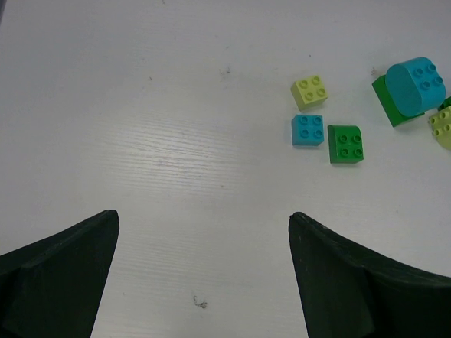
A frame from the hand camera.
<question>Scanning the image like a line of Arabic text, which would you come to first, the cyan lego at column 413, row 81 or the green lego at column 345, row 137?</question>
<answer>The cyan lego.</answer>
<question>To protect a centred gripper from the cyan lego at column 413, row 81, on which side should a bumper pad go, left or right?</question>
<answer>Right.</answer>
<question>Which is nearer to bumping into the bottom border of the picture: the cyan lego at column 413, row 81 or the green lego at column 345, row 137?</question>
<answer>The green lego.</answer>
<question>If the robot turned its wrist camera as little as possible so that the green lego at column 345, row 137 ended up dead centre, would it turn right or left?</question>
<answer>Right.</answer>
